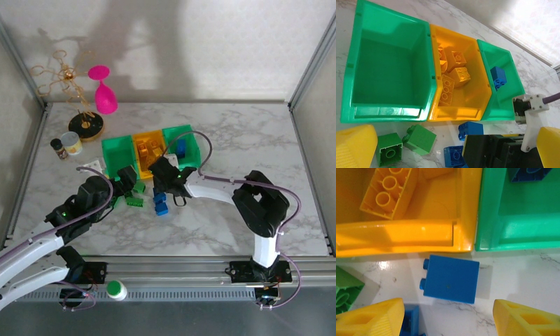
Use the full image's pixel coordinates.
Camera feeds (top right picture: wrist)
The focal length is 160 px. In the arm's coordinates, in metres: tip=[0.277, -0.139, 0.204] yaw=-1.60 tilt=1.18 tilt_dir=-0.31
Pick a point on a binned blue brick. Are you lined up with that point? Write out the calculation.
Binned blue brick: at (498, 76)
Spot straight below the gripper: (383, 163)
Gap right in the image ~ 0.197 m
Gap up in the image ~ 0.197 m
Image right, in the arm's axes = (cos(yaw), sin(yaw)) = (cos(-1.60), sin(-1.60)) = (-0.029, -1.000)
Image up, in the arm's axes = (-sin(yaw), cos(yaw)) = (1.000, -0.029)
Move = gap right * image right + gap up * image up = 0.197 * (-0.029, -1.000) + 0.197 * (1.000, -0.029) = (0.191, -0.203) m
New position = tip + move = (0.277, -0.139) + (0.191, -0.203) = (0.468, -0.342) m
Distance to move = sqrt(0.191**2 + (-0.203)**2) = 0.279 m
Lined up (within 0.02 m)? 0.279 >= 0.02, so no
